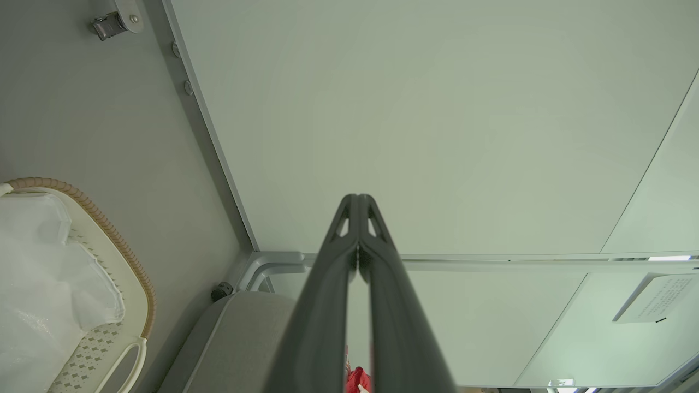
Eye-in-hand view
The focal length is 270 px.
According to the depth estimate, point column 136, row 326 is 39.9 centimeters from the camera.
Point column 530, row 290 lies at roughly 93.7 centimeters from the camera.
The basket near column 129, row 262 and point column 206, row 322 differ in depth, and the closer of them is the basket near column 129, row 262.
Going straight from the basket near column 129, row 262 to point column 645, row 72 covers 103.0 centimeters.
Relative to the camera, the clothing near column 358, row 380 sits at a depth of 64.4 centimeters.
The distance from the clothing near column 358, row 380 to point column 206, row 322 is 40.7 centimeters.
